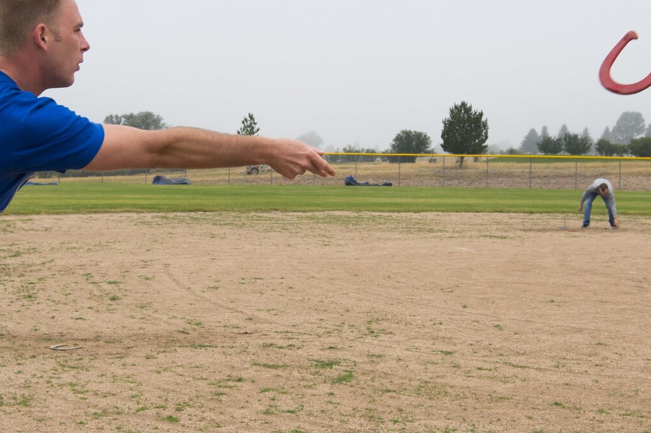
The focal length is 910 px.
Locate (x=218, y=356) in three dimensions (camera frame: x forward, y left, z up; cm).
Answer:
(784, 93, -120)

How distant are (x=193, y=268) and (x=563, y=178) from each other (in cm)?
4673

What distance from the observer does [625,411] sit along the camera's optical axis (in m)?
6.43

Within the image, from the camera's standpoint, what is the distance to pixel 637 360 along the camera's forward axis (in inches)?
316

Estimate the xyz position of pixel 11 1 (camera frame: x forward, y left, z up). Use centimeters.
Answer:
(290, 101, 69)

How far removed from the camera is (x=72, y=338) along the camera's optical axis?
8.43 meters

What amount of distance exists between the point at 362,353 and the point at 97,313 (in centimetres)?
325

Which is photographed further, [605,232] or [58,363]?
[605,232]

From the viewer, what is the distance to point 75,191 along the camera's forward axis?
39.5 meters

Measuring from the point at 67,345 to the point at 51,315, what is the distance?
1.56m

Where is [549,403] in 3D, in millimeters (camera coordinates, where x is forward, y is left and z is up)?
(6580, -1595, -1335)

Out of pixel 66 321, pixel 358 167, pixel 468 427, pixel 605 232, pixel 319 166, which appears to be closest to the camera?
pixel 319 166

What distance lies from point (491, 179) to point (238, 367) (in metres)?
52.4

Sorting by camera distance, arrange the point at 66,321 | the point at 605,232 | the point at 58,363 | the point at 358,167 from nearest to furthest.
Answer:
the point at 58,363 → the point at 66,321 → the point at 605,232 → the point at 358,167

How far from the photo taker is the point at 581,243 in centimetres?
1810

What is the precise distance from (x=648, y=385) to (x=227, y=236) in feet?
40.1

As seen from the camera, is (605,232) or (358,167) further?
(358,167)

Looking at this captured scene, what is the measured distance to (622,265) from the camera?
14602mm

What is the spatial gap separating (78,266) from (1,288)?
86.8 inches

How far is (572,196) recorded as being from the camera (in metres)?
41.4

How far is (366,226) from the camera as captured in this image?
71.2 feet

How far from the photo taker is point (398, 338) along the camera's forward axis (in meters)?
8.76

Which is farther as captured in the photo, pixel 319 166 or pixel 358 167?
pixel 358 167
